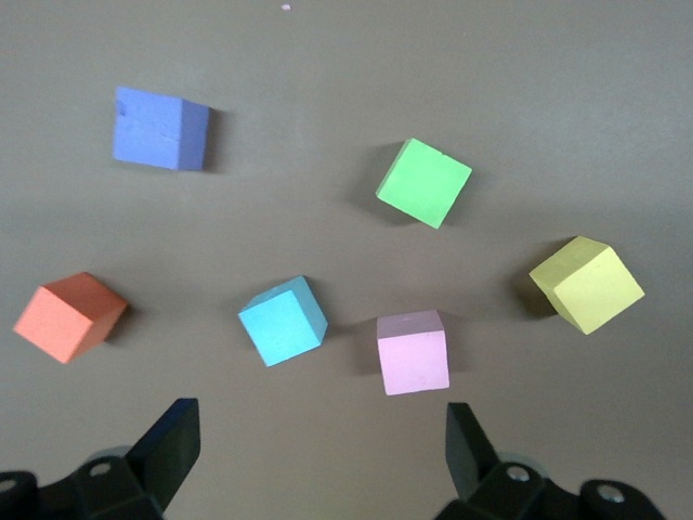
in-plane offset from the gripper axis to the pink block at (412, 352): right: 69mm, down: 41mm
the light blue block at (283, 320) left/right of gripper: left
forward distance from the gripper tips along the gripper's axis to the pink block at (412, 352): 230mm
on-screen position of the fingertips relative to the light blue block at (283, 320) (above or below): below
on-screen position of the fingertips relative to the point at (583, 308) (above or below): below
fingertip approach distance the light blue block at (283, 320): 233mm
